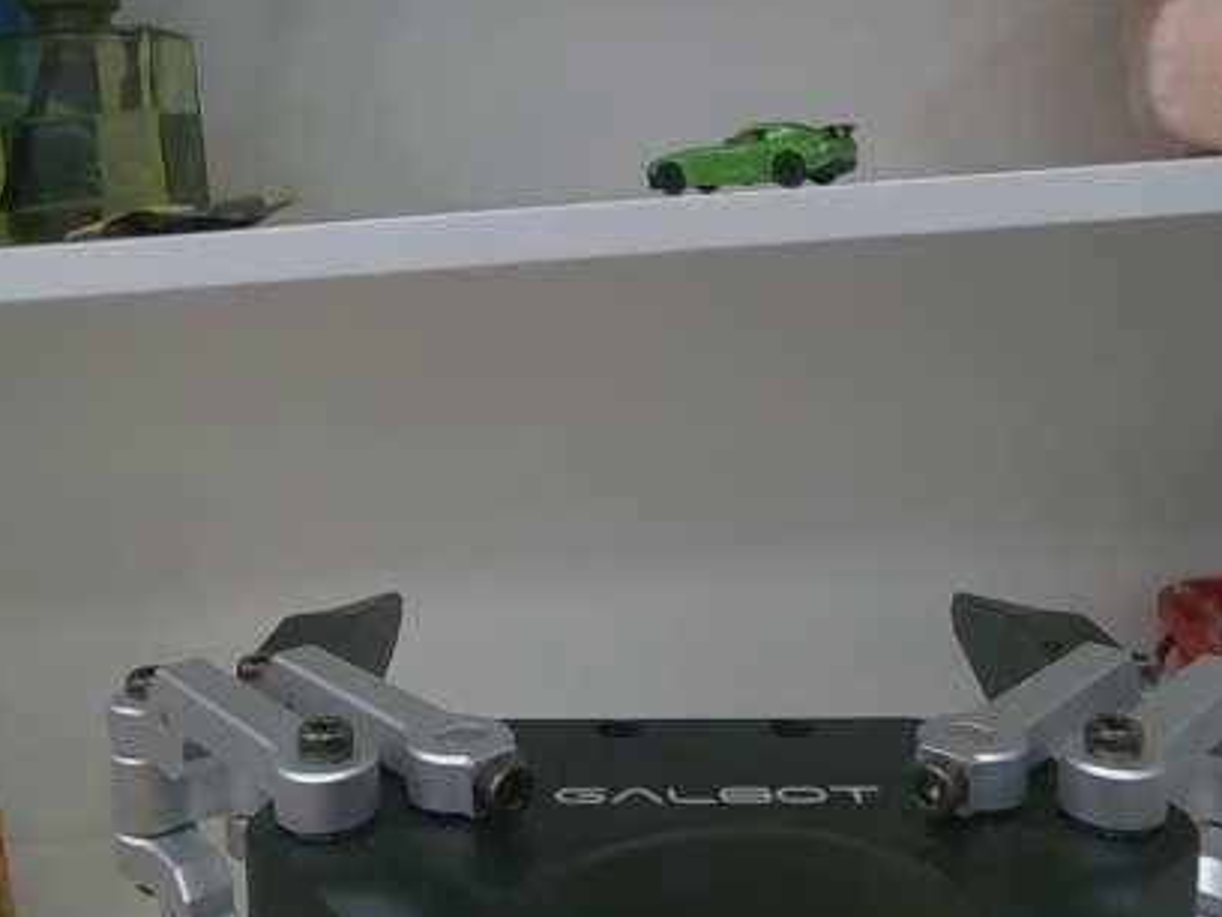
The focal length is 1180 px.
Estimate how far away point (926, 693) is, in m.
0.662
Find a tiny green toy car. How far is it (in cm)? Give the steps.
Location: (783, 157)
Opposite edges: (650, 165), (859, 150)
Span in pixels = sqrt((859 - 650)**2 + (165 - 150)**2) = 210 px
Actual span ~ 8.0 cm
Distance = focal length * actual span / span in pixels = 1180 * 8.0 / 210 = 45.0 cm
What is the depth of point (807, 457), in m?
0.646
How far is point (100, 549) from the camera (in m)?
0.662
